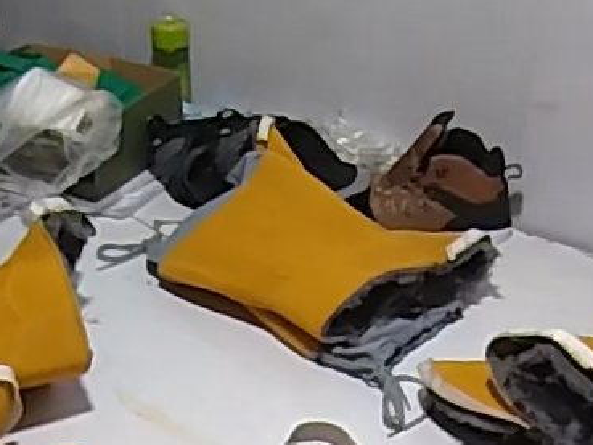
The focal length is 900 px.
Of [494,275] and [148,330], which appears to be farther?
[494,275]

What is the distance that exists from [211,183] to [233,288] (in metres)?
0.31

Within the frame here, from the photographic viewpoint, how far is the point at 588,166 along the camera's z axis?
125.2 centimetres

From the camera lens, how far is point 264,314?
3.611 ft

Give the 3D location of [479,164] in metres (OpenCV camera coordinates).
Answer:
(0.256, -0.081, 1.259)

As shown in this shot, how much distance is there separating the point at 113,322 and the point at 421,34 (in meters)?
0.62

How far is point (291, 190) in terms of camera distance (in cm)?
118.4

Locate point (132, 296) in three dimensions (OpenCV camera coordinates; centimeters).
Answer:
(-21.2, 9.6, 116.0)

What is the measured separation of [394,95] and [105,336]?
0.59 m

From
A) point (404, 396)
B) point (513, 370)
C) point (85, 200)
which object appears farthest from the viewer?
point (85, 200)

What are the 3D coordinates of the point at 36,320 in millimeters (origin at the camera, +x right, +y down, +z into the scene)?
(-262, 99, 903)

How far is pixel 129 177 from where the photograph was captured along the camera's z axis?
1.44 meters

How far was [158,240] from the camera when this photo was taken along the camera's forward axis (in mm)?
1250

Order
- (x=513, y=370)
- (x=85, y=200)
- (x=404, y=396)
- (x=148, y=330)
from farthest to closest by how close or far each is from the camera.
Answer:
(x=85, y=200), (x=148, y=330), (x=404, y=396), (x=513, y=370)

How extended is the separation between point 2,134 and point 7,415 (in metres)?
0.52

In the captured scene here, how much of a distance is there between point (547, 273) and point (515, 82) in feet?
0.90

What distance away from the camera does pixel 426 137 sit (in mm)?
1278

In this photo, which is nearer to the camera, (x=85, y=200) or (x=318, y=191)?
(x=318, y=191)

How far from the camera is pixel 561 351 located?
2.689ft

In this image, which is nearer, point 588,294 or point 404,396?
point 404,396

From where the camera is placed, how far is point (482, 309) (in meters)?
1.16

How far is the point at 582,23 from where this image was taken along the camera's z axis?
118.7 centimetres

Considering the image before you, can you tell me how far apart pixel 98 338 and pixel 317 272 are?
0.28 m
